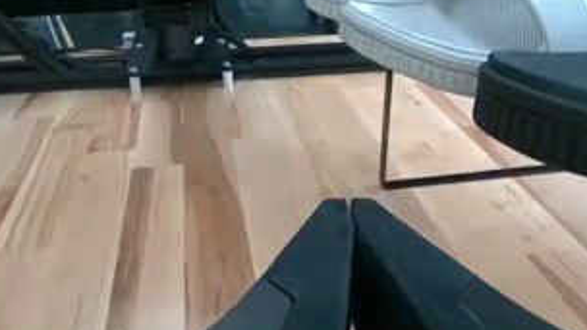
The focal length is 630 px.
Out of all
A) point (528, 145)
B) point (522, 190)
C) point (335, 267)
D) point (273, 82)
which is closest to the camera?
point (335, 267)

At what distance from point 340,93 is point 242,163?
7.72 inches

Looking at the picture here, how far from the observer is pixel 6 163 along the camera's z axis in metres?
0.548

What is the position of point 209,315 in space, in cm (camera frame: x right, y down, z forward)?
(-4.8, 8.5, 36.4)

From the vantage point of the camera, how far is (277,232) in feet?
1.446

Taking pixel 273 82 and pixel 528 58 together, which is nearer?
pixel 528 58

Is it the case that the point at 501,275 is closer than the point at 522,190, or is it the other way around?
the point at 501,275

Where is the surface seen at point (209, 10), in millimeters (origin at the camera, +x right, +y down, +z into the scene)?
(-98, -181, 720)

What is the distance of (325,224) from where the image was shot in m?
0.093

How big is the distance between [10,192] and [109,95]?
0.222 meters

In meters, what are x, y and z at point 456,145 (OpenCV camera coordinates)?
(0.148, -0.018, 0.565)

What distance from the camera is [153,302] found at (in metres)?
0.375

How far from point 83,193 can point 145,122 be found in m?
0.145

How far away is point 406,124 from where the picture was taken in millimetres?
614

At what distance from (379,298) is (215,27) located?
686 mm

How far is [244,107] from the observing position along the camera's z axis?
66.0cm

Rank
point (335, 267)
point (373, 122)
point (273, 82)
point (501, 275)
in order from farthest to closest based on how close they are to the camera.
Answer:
point (273, 82), point (373, 122), point (501, 275), point (335, 267)

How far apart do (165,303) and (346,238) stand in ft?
1.004

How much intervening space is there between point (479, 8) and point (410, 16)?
0.108 ft

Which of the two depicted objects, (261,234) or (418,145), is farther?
(418,145)

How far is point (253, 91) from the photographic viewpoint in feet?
2.304

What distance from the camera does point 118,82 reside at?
2.395 ft

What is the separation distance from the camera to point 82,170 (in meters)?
0.531
